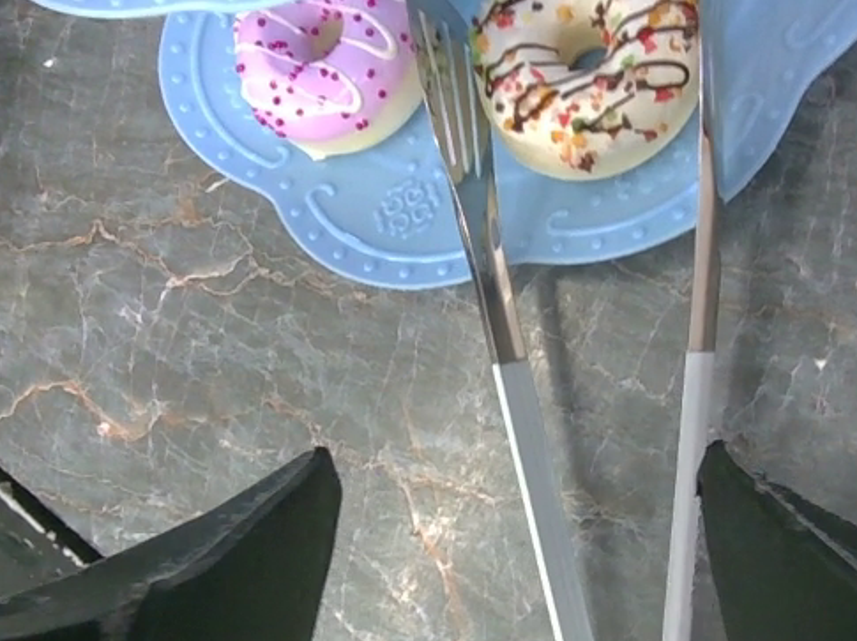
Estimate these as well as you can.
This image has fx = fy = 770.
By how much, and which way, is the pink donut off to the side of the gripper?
Left by 6.3 cm.
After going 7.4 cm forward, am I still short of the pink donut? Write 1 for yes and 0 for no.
1
